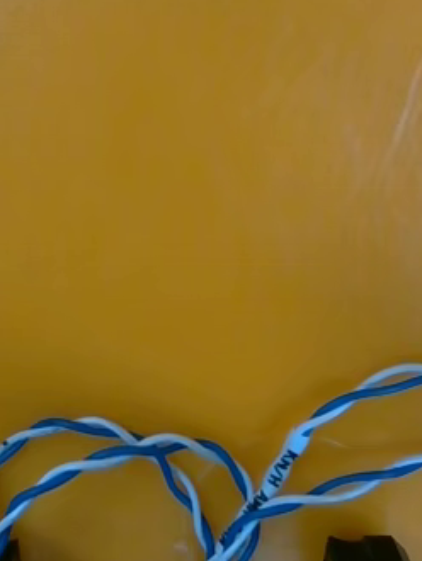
**Question:** Check whether the distance from the camera to the spot at pixel (152, 429) is below 7 cm.
**Answer:** No.

**Question:** What's the as-the-crow-flies distance from the spot at pixel (298, 213) to the spot at pixel (198, 209)? Measure in cm. Digits only.
**Answer:** 1.4

**Question:** How far from the camera would you say the spot at pixel (298, 213) is? Measure in cm. Digits only.
**Answer:** 9.2

**Question:** Depth estimate for the spot at pixel (235, 116), please. Measure in cm. Digits only.
**Answer:** 8.9

**Question:** What is the depth value of the spot at pixel (315, 454)? Measure in cm. Digits only.
**Answer:** 10.1

**Question:** The spot at pixel (126, 247) is less than 5 cm from camera, true?
**Answer:** No.

**Question:** What's the z-distance of the spot at pixel (305, 356) from the camera? Measure in cm. Digits only.
**Answer:** 9.7

**Question:** i need the depth for the spot at pixel (198, 209)
Measure in cm. Digits only.
**Answer:** 9.2

